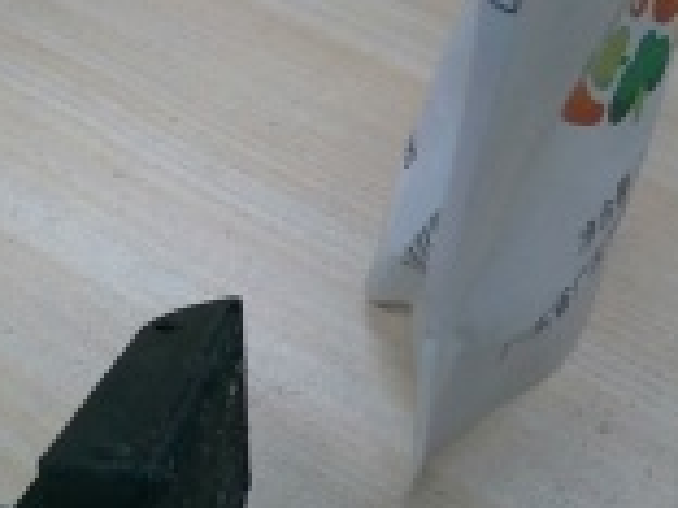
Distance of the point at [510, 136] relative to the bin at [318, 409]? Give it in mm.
no bin in view
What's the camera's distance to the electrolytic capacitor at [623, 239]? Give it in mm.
not in frame
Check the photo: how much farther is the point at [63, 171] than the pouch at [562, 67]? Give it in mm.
88 millimeters
